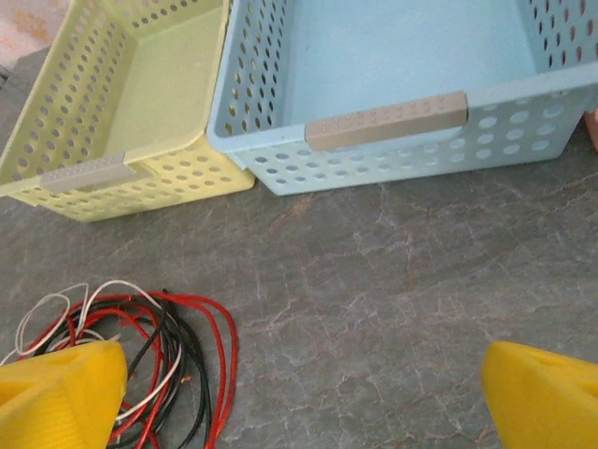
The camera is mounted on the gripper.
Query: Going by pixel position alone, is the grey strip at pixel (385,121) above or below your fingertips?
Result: above
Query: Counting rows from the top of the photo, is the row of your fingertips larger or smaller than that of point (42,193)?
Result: larger
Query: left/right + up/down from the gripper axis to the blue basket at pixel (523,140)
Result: right: 123 millimeters / up: 24 millimeters
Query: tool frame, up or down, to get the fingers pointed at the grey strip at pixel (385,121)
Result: up
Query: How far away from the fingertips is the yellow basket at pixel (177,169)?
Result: 207 millimeters
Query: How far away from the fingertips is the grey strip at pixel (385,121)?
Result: 125 millimeters
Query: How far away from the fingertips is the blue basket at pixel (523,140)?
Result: 183 millimeters
